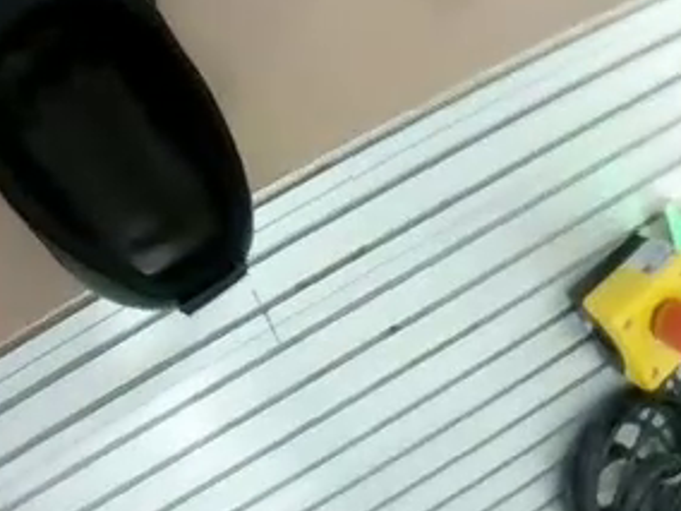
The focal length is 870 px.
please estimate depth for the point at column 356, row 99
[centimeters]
37.4

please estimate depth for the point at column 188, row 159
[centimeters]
25.8

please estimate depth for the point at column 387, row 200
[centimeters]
54.4

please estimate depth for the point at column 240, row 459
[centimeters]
55.8

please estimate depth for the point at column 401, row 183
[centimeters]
54.4

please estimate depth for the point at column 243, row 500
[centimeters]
56.8

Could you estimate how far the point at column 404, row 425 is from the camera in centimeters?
59.7

